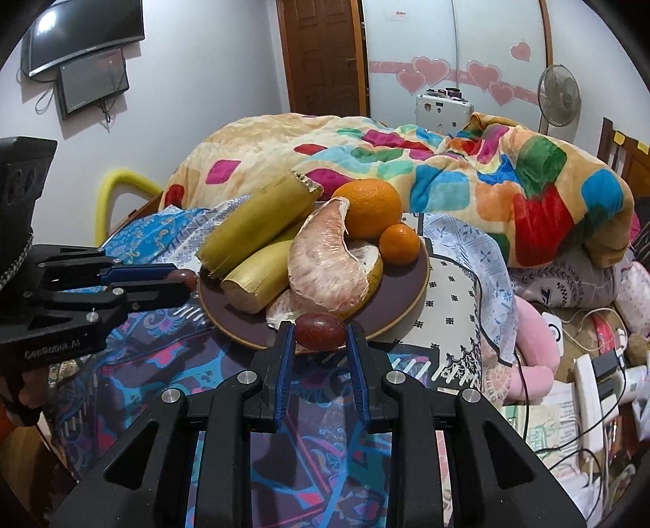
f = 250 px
(1) Less than 3.5 centimeters from the camera: is that where point (277, 374) is? Return a boolean.
Solution: false
(2) Say whether point (234, 236) sits closer to the lens than point (124, 199) does. Return a boolean.
Solution: true
(3) How distant is point (261, 407) from point (124, 199)? (in cm) Roughly is fine.
Solution: 148 centimeters
(4) 80 centimeters: is point (226, 96) farther than that from the camera? Return a boolean.
Solution: true
(5) Depth estimate for point (206, 282), please. (in cm) Roughly is fine.
Solution: 20 centimeters
(6) Tell me the distance between the camera and point (261, 407). (in cm) Roughly is fine.
Solution: 7 centimeters
